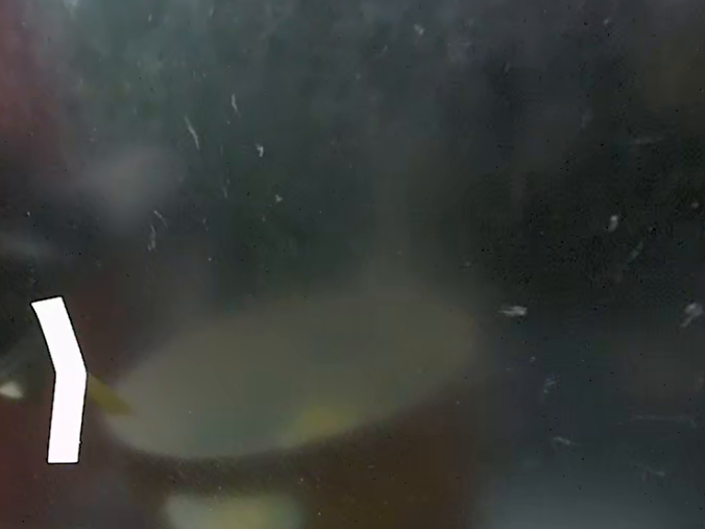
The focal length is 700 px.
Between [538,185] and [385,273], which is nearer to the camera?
[538,185]

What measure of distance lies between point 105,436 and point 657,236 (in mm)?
255

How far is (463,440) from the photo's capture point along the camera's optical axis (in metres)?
0.260

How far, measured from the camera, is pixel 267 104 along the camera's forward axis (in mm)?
257

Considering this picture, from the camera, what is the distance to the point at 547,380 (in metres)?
0.243

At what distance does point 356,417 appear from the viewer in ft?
0.900

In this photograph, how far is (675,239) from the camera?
0.718ft

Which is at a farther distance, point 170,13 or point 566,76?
point 170,13

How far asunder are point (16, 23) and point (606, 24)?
0.728ft

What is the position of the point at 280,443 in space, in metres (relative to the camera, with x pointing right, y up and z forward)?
(-0.032, -0.072, 0.292)

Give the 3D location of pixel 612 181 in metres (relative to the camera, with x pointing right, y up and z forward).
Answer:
(0.074, 0.020, 0.222)

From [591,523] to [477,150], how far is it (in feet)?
0.414

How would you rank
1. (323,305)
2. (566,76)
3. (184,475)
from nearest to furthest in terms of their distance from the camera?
1. (566,76)
2. (323,305)
3. (184,475)

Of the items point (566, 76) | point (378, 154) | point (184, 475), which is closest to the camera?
point (566, 76)

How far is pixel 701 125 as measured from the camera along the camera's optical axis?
21.0 cm

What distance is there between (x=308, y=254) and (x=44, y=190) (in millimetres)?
131

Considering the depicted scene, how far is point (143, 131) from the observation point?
0.917 feet

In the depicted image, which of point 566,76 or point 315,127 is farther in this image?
point 315,127

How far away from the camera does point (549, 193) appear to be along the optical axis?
0.228m

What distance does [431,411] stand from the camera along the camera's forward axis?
10.29 inches

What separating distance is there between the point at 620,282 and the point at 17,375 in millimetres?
288

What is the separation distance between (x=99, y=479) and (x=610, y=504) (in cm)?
24.5

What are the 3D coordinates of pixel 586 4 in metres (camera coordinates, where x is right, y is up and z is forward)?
(0.062, 0.064, 0.214)
